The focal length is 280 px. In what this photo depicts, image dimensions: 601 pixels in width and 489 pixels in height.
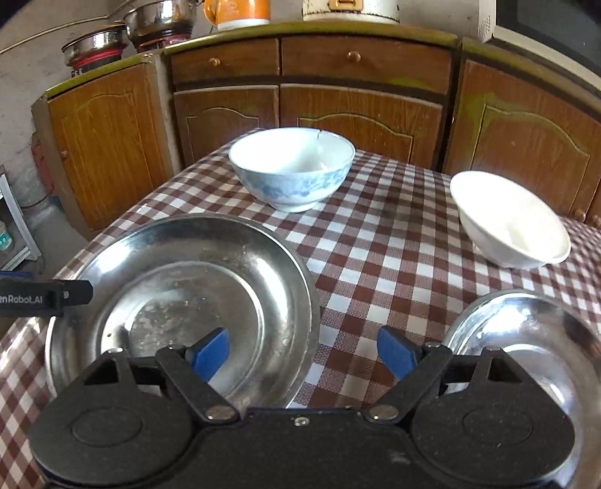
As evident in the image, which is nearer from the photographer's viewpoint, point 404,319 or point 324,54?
point 404,319

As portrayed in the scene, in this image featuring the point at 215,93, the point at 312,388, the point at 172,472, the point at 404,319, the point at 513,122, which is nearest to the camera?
the point at 172,472

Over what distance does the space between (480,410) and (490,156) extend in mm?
574

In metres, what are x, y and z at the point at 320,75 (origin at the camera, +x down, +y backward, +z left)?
(-0.407, -0.505, -0.040)

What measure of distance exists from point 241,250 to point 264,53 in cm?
55.6

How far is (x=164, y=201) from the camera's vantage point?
0.307m

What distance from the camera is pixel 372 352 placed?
180 millimetres

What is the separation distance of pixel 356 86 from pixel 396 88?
8.5 centimetres

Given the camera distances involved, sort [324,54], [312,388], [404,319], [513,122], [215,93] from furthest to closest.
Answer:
[215,93] > [324,54] > [513,122] > [404,319] > [312,388]

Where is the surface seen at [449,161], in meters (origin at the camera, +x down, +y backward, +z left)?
(-0.214, -0.496, -0.306)

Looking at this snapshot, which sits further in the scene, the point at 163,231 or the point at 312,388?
the point at 163,231

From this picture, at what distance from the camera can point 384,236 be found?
268 mm

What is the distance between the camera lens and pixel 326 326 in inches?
7.74

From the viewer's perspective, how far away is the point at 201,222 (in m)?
0.233

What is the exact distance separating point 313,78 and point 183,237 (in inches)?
19.38

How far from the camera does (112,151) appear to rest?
702 millimetres

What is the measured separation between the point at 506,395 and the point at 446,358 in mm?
27

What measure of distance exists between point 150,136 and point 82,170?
28.2 centimetres

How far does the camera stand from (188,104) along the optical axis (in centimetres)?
67.5

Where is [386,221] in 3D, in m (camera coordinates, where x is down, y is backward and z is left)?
(-0.046, -0.288, -0.091)

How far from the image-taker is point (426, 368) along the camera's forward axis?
73 mm

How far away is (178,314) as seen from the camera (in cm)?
20.2

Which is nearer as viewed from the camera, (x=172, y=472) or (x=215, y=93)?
(x=172, y=472)
